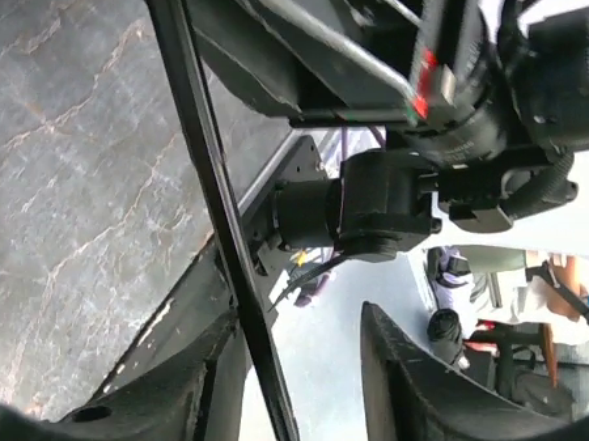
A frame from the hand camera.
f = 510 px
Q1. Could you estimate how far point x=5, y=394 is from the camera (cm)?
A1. I'd say 26.6 centimetres.

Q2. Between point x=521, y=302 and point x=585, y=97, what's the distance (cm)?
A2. approx 138.6 centimetres

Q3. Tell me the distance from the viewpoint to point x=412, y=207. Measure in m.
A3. That's 0.399 metres.

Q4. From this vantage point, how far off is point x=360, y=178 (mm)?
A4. Around 411 millimetres.

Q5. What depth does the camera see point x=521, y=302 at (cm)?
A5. Somewhere near 145.2 centimetres.

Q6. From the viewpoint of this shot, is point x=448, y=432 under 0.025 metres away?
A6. nope

